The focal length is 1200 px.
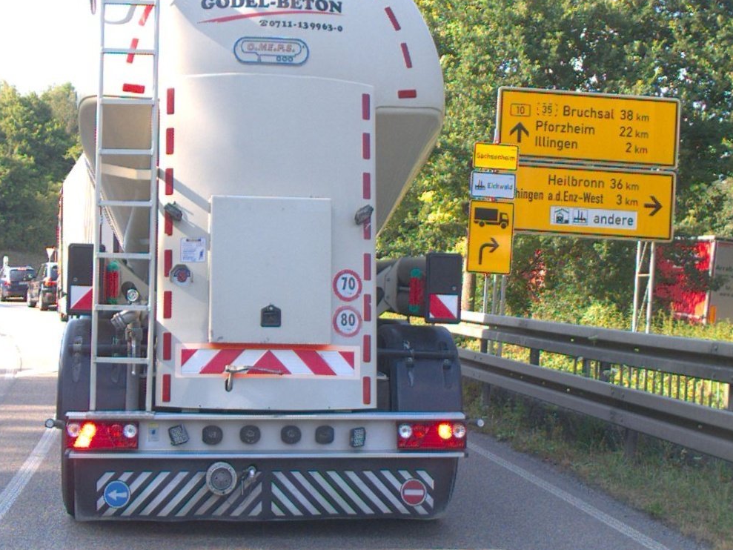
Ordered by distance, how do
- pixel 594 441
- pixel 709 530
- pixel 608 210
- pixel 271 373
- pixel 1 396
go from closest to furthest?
pixel 271 373, pixel 709 530, pixel 594 441, pixel 1 396, pixel 608 210

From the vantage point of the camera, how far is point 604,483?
9.28m

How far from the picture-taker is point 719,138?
2425 centimetres

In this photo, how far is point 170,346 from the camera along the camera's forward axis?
7.12 m

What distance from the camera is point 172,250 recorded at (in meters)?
7.22

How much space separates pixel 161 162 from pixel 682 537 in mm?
3979

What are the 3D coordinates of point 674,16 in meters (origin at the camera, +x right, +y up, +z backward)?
(6.47, 5.19, -25.87)

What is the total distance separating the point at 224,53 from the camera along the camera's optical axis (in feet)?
24.0

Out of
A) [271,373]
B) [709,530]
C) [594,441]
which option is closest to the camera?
[271,373]

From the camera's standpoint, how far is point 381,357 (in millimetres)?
8352

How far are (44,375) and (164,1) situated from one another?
39.1 ft

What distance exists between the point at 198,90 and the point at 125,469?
224cm

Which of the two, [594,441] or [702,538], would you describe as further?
[594,441]

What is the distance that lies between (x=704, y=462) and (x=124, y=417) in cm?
496

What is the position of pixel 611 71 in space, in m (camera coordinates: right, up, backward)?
(4.81, 3.83, -24.08)

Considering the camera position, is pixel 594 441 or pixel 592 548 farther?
pixel 594 441

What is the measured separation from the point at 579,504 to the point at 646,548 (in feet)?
4.49

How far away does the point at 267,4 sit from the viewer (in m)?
7.41

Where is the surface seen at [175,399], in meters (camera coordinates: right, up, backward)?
(-1.14, -0.70, -7.05)

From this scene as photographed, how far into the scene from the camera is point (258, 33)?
739 cm

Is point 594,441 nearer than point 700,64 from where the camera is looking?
Yes

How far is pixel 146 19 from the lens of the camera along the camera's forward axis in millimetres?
7455

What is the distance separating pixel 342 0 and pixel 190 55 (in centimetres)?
100
